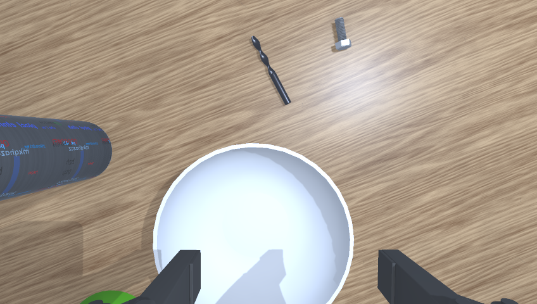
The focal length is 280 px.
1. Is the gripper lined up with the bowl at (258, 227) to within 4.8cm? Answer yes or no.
yes
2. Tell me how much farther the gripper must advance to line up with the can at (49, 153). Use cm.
Roughly 4.4cm ahead of the tips.
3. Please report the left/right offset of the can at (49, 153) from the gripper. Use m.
0.152m left, roughly.
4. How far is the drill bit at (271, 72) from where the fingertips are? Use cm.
Approximately 17.4cm.
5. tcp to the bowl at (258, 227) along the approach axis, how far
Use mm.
Around 121mm forward.
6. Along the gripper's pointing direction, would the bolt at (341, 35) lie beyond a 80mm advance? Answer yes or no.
yes
